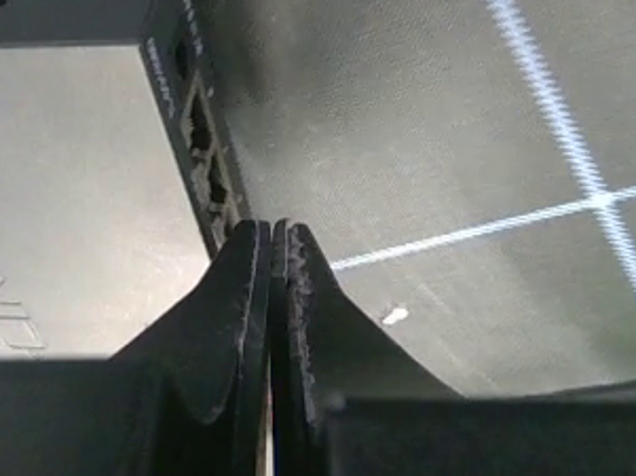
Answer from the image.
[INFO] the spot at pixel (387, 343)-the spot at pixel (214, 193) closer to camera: the spot at pixel (387, 343)
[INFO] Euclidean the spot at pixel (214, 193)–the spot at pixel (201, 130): 1.7 centimeters
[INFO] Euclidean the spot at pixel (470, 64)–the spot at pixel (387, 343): 6.2 centimeters
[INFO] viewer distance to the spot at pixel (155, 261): 14.9 centimeters
